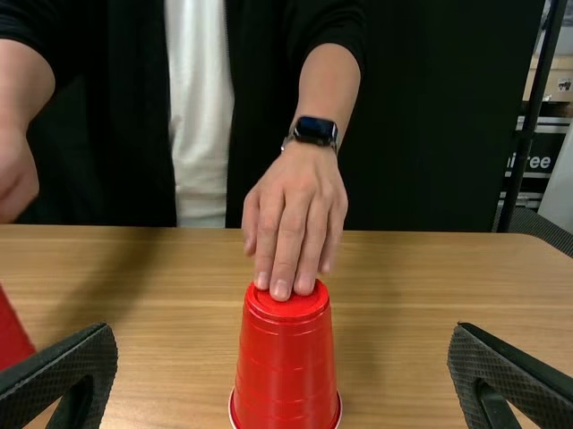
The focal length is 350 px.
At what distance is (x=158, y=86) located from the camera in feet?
1.96

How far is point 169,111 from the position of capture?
2.013 feet

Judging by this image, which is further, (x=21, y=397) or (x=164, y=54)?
(x=164, y=54)

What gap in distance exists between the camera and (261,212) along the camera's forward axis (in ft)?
0.87

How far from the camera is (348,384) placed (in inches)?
12.55

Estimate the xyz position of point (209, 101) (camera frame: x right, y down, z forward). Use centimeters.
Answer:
(-12.6, -20.3, 61.2)

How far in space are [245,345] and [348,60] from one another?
0.37m

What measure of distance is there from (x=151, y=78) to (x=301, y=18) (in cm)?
27.1

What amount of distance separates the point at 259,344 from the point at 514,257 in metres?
0.50

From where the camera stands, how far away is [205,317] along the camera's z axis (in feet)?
1.34

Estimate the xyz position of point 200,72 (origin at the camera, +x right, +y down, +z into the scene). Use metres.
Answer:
(-0.136, -0.246, 0.592)

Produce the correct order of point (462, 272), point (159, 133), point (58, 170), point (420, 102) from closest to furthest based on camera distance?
1. point (462, 272)
2. point (159, 133)
3. point (58, 170)
4. point (420, 102)

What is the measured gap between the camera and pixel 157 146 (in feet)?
2.10

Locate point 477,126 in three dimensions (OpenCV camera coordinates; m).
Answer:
(0.457, -0.209, 0.800)

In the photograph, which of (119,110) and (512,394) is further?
(119,110)

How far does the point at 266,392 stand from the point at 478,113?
807mm

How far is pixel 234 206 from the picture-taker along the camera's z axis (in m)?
0.69

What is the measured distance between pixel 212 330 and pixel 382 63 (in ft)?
2.15

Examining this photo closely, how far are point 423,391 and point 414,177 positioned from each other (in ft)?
2.00

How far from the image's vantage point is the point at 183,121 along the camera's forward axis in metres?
0.62

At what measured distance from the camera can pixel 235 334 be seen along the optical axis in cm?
38.0

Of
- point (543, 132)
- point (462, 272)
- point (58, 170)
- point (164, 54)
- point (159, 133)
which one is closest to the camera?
point (462, 272)
